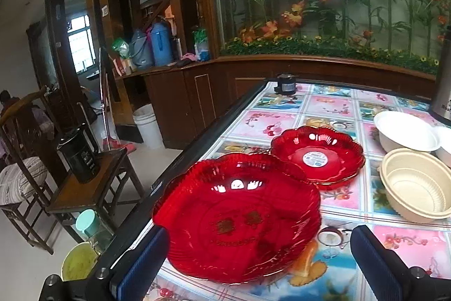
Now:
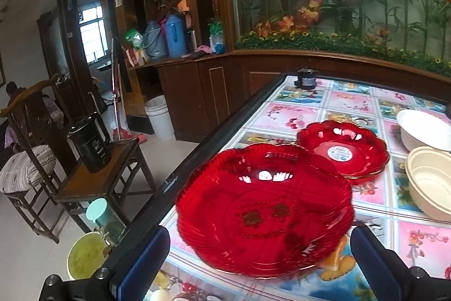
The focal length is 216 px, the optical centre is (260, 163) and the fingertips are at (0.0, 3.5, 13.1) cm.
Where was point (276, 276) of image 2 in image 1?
[247, 282]
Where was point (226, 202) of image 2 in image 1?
[202, 211]
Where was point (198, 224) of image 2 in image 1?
[174, 233]
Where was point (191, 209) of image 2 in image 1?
[168, 219]
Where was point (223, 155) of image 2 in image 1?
[198, 166]
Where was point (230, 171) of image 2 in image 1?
[205, 181]
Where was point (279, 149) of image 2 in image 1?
[252, 158]
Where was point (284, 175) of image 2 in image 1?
[257, 183]
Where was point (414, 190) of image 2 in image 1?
[389, 193]
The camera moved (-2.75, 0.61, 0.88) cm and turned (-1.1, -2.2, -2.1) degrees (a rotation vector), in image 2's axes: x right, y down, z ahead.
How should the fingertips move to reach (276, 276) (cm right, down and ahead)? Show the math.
Match in image 1: (247, 282)
Lens distortion: too large to triangulate
Depth by eye ~ 16.5 cm
Right of the camera ~ 1.4 cm
Down from the camera ~ 9.5 cm
Offset = (right, down, depth) - fingertips = (1.4, 9.5, 16.5) - (0.0, 3.5, 13.1) = (1.4, 6.0, 3.4) cm
If I closed now, would that point be between the fingertips? no
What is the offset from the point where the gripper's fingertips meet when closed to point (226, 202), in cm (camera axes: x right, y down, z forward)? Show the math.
Match in image 1: (202, 211)
Lens distortion: too large to triangulate
Depth by eye ~ 28.8 cm
Right of the camera = (x - centre x) * depth / focal length = (226 - 260) * 28.8 / 216 = -4.5 cm
Down from the camera = (y - centre y) * depth / focal length = (202 - 163) * 28.8 / 216 = 5.2 cm
Offset = (right, down, depth) - fingertips = (-4.5, 5.2, 28.8) - (0.0, 3.5, 13.1) = (-4.5, 1.7, 15.7) cm
If I closed now, would that point be between the fingertips? no
